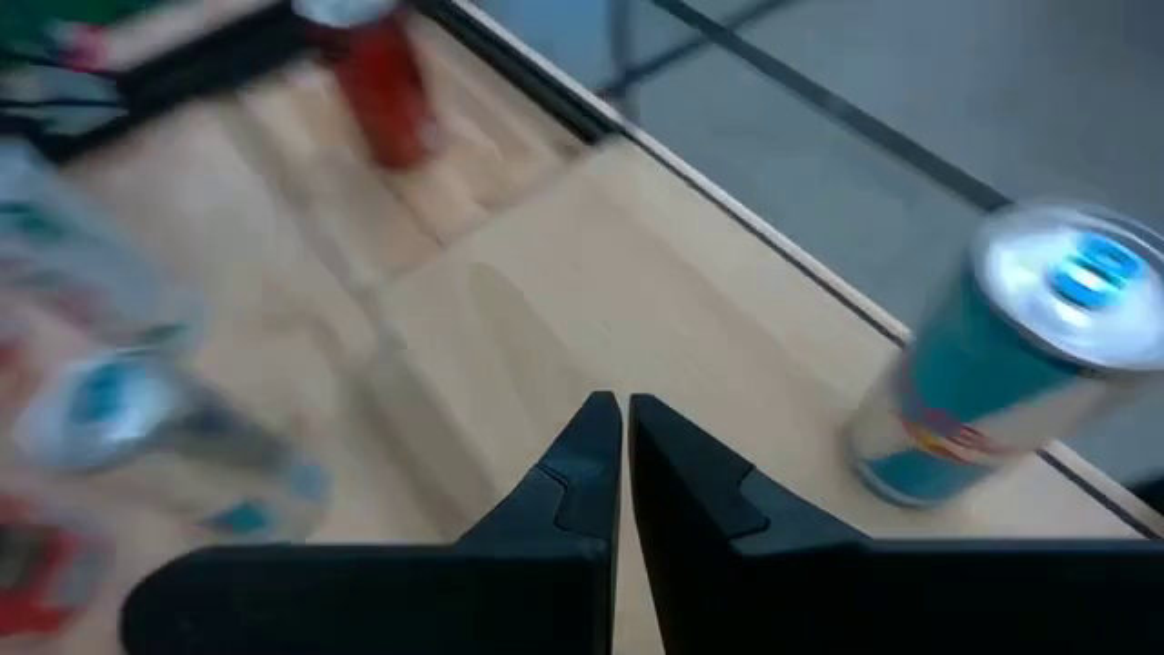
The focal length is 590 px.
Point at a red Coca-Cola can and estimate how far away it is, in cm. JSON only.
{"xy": [357, 28], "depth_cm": 36.2}
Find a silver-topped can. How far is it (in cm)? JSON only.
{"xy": [1037, 348], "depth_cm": 14.4}
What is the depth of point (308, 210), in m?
0.45
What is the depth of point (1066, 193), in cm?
137.0
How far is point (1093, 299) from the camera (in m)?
0.14
